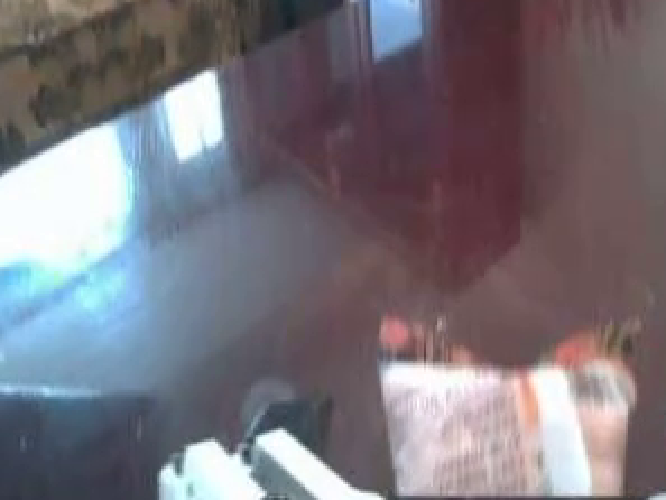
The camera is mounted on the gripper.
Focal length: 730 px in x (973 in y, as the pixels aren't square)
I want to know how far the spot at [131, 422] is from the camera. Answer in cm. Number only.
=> 30.8
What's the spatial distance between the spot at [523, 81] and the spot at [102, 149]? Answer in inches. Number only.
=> 10.1
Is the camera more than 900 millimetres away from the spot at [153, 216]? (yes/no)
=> No.
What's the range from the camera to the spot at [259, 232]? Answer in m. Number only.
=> 0.379
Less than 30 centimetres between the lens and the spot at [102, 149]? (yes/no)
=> No.
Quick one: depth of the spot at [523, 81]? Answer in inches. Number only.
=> 17.7
